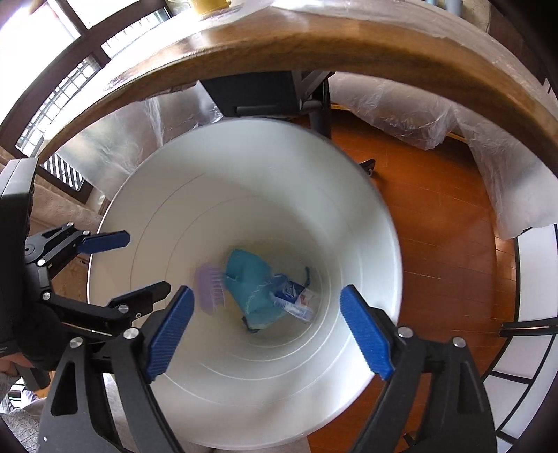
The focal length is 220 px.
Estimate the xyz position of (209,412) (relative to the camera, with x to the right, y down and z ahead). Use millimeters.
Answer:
(-51, 152, 134)

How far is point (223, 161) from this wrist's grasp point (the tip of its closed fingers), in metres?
0.148

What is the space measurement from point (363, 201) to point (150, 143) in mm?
537

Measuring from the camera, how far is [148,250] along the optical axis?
220 millimetres

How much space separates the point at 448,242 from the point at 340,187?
0.932m

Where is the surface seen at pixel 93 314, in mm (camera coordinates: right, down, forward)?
(-96, 43, 82)

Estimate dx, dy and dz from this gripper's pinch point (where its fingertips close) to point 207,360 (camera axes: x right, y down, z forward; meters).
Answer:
(-0.071, 0.104, 0.078)

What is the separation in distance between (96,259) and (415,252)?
985mm

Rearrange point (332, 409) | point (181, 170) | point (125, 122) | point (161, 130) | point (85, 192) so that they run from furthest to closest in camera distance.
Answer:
1. point (85, 192)
2. point (161, 130)
3. point (125, 122)
4. point (181, 170)
5. point (332, 409)

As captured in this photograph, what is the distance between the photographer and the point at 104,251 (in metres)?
0.171

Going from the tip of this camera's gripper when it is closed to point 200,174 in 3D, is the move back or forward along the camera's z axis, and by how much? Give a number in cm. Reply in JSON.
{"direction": "forward", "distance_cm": 9.2}

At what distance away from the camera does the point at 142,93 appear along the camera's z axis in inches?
3.42

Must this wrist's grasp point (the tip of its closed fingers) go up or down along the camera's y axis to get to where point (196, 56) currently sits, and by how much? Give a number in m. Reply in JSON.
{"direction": "up", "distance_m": 0.115}

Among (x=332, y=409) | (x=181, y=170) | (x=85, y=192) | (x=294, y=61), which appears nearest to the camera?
(x=294, y=61)

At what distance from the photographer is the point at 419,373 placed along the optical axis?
0.045 metres

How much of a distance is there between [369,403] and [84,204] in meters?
1.551

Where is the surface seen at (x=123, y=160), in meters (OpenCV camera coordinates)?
(-0.337, -0.175, 0.393)

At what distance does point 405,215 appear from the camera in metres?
0.815

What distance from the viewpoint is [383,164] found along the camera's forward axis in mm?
915

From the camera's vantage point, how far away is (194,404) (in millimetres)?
140

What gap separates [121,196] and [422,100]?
71.1 centimetres

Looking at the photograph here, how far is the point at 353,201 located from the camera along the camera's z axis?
151 millimetres

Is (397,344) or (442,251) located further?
(442,251)

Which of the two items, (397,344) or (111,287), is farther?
(111,287)

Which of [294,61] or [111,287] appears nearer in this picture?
[294,61]

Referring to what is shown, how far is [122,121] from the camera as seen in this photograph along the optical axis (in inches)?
14.31

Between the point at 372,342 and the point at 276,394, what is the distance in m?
0.126
